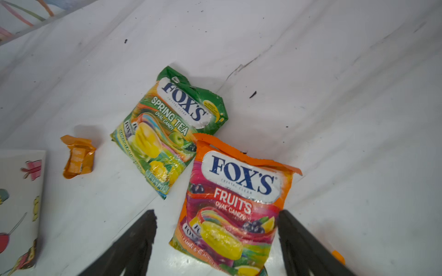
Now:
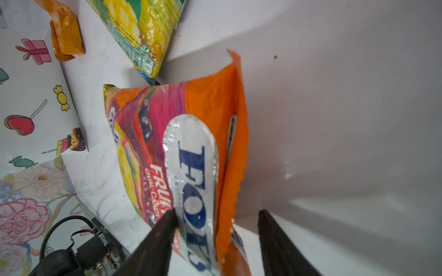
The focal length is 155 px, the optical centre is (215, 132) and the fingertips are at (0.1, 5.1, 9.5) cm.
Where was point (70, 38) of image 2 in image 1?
[87, 164]
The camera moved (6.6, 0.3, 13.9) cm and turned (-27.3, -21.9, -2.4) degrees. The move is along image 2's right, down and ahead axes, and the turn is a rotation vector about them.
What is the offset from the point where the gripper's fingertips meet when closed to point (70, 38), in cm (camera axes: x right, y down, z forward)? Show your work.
Match in image 1: (87, 164)
Lens distortion: small
Corrected for the turn = (87, 164) rotated by (27.3, 21.9, 2.4) degrees = (165, 85)
Disparity in x = 165 - 70 = 95 px
Pixels from centre = 165 - 215 = -50 px
Depth = (focal length * move right - pixels from centre * move ahead) / disparity = (155 * 6.6 - (-50) * 13.9) / 95 = (1023 - (-695)) / 95 = 1718 / 95 = 18.1 cm
Right of the camera: about -17.1 cm
Down from the camera: about -10.3 cm
From the fingertips = (right, down, depth) - fingertips = (-17.1, -10.3, 18.1) - (0.1, 5.1, 9.5) = (-17.2, -15.4, 8.6) cm
Would closing now pinch that exact spot? no
